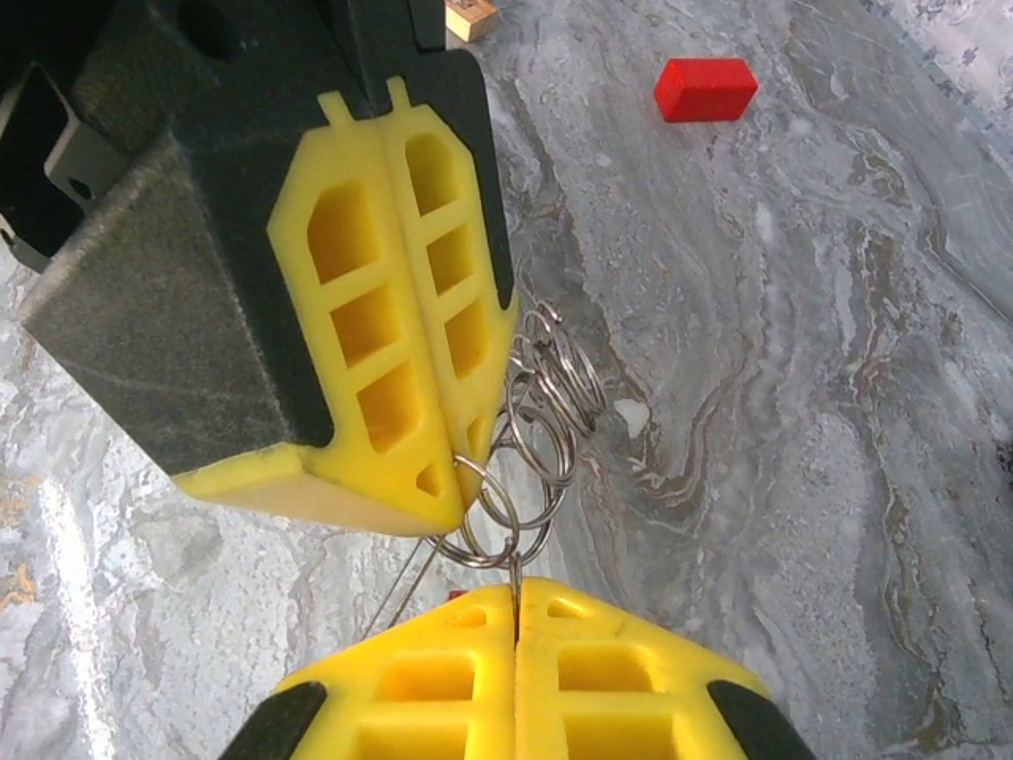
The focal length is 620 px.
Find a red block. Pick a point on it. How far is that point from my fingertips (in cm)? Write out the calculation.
Where the fingertips would meet: pixel (515, 614), depth: about 9.3 cm
Red block: pixel (698, 87), depth: about 40.9 cm
Ahead = object depth - fingertip depth = 40.9 - 9.3 = 31.6 cm
Right of the fingertips: about 12.5 cm
Down from the fingertips: about -23.0 cm
Straight-line distance = sqrt(ahead^2 + right^2 + down^2) = sqrt(31.6^2 + 12.5^2 + (-23.0)^2) = 41.0 cm
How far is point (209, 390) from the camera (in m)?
0.071
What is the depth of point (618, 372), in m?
0.335
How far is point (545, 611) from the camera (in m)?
0.081
